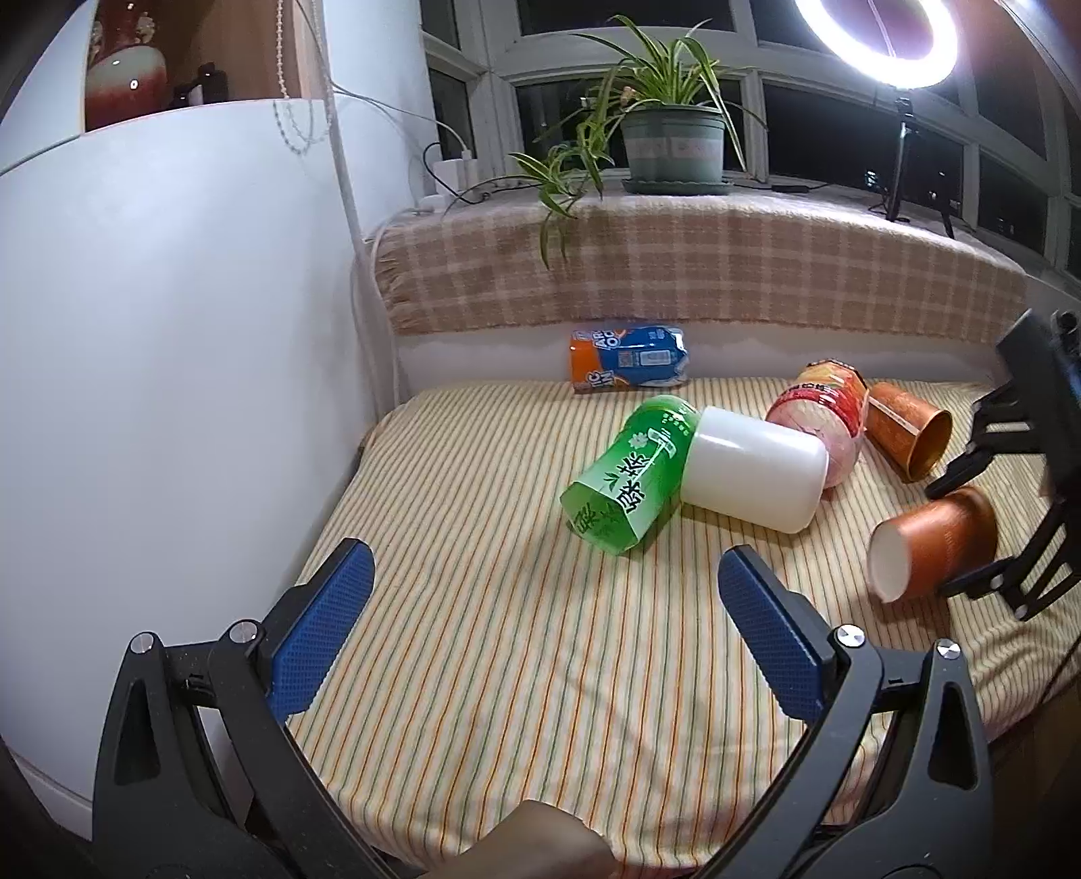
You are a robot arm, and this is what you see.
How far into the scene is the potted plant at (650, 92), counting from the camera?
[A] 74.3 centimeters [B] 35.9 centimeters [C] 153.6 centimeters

B

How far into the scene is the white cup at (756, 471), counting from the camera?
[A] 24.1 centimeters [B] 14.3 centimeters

A

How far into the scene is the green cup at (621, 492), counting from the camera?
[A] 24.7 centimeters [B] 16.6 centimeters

A

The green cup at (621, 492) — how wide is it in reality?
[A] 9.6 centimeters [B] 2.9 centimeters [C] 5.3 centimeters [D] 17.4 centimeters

C

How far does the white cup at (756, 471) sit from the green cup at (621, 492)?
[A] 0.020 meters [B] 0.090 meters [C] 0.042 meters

B

